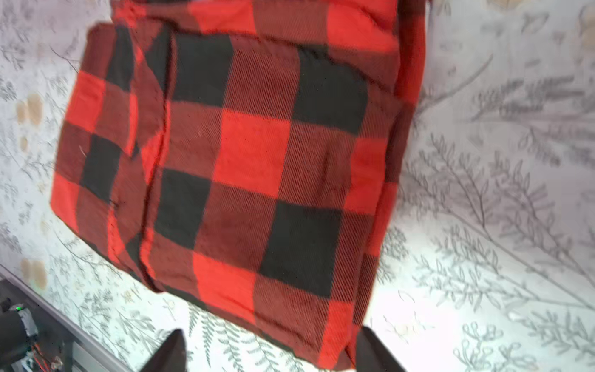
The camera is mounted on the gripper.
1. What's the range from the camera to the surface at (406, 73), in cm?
About 14.5 centimeters from the camera.
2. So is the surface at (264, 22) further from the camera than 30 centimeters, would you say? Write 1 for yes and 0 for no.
0
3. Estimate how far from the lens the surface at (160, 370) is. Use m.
I'd say 0.071 meters.
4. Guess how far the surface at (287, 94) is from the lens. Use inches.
Maybe 5.8 inches.
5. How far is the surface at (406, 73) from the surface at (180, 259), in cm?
I get 15.8 centimeters.
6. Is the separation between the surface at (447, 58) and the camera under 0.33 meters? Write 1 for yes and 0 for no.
1
